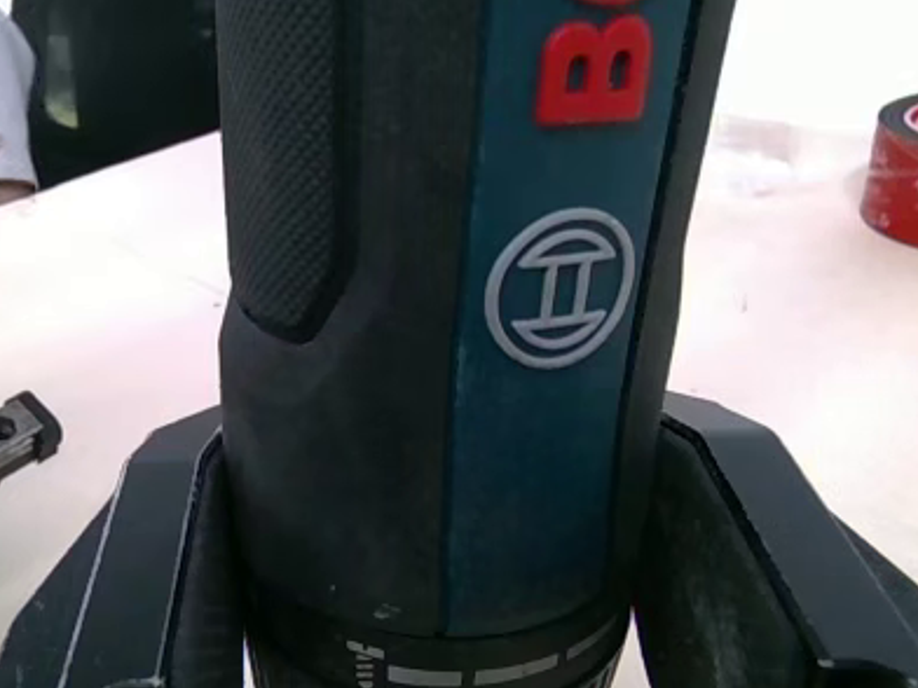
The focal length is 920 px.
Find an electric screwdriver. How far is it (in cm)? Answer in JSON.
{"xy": [471, 33], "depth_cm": 5.7}
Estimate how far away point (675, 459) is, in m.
0.078
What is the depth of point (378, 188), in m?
0.061
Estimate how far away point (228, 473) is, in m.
0.083
